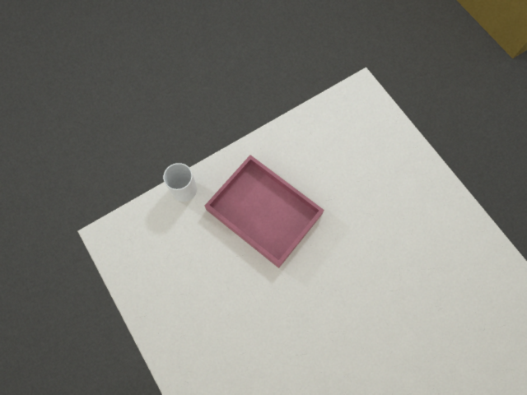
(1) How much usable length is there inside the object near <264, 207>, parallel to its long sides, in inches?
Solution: 7.2
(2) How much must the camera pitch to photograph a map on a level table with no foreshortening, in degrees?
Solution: 19
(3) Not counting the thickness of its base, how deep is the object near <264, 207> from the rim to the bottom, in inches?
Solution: 1.0
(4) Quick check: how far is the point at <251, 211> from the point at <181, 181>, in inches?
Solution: 6.6
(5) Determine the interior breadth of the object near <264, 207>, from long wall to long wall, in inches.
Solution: 5.3
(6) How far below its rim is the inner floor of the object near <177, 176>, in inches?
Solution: 3.0
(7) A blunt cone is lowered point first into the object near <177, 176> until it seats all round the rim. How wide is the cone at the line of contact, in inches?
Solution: 2.1
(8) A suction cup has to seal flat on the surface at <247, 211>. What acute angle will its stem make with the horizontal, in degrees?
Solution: 90
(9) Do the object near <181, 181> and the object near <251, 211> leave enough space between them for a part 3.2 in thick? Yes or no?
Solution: No
